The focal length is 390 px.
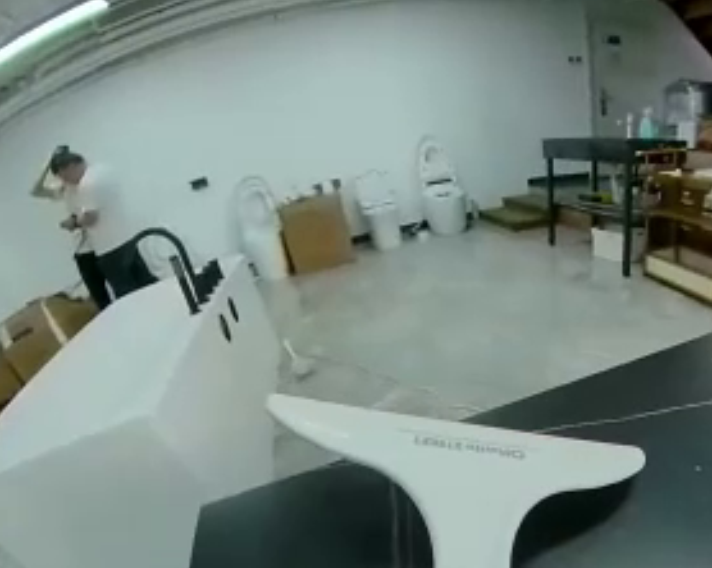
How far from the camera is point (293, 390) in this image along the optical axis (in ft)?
6.121

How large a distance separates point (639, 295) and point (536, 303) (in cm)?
62.0

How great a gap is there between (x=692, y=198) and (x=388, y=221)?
108.95 inches

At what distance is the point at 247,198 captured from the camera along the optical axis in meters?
4.292

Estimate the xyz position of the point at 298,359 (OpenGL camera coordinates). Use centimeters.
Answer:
(-31.2, -38.7, -209.8)

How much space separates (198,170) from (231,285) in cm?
310.8

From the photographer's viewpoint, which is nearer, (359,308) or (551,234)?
(359,308)

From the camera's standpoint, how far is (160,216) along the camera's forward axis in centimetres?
446.5

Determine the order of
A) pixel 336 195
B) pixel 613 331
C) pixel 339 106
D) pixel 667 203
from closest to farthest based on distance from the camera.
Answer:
1. pixel 613 331
2. pixel 667 203
3. pixel 336 195
4. pixel 339 106

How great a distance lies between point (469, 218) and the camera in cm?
444.8

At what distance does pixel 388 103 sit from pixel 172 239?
11.625 ft

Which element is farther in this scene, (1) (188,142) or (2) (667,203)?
(1) (188,142)

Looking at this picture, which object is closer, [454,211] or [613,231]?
[613,231]

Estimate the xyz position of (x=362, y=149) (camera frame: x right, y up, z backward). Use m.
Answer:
(0.033, 1.458, -4.405)

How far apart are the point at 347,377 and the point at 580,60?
189.63 inches

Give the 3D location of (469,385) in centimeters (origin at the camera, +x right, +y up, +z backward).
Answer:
(45.3, -40.3, -150.2)

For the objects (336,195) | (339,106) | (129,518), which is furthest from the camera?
(339,106)

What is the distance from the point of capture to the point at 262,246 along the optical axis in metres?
3.997

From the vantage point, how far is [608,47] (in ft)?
13.404

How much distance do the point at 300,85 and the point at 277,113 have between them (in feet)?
1.207

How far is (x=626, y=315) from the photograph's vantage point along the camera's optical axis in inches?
66.57

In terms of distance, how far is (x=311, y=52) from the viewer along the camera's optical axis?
4.123 metres

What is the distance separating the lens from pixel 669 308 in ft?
5.392
